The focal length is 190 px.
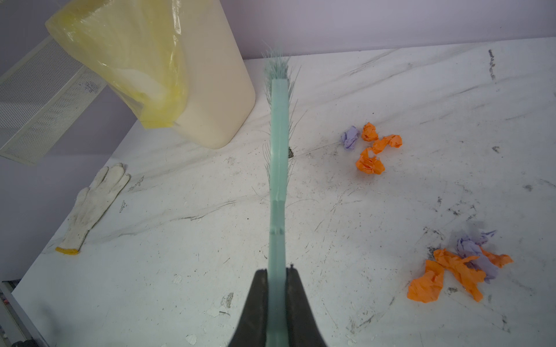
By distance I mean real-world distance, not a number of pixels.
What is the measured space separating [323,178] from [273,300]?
26.7 cm

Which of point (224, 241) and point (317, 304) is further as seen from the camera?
point (224, 241)

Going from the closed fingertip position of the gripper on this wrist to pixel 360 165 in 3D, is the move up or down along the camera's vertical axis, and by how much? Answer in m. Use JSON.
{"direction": "up", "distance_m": 0.054}

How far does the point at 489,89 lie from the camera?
312 millimetres

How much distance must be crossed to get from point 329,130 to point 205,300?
0.337 m

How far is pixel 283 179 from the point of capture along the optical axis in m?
0.097

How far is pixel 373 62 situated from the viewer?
1.364ft

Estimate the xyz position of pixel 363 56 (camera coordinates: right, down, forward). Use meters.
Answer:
(0.197, -0.231, 0.432)

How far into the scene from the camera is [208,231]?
13.80 inches

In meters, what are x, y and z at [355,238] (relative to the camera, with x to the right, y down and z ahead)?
(0.114, 0.093, 0.274)

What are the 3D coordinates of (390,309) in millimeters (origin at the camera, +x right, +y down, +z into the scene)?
(136, 156, 229)

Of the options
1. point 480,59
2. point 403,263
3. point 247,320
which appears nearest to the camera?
point 247,320

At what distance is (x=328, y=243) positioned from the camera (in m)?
0.282

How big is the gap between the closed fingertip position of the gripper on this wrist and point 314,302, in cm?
20.3

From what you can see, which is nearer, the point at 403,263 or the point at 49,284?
the point at 403,263

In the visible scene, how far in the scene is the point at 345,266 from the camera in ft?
0.860

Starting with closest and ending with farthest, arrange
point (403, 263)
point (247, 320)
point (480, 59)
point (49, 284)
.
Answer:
1. point (247, 320)
2. point (403, 263)
3. point (480, 59)
4. point (49, 284)

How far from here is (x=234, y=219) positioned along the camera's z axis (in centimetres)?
34.5

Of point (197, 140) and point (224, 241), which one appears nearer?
point (224, 241)

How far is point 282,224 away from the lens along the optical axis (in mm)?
94

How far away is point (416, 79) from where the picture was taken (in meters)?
0.362

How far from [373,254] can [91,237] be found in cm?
56.9

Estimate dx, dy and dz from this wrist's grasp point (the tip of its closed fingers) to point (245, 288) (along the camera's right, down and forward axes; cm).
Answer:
(-4.2, 11.7, 19.3)

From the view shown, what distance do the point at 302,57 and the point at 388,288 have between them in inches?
19.04

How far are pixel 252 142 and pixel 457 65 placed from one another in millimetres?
400

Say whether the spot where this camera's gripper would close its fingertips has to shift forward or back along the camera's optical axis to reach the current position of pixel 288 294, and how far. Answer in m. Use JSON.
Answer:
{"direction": "back", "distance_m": 0.019}

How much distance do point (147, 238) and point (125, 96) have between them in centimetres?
25.0
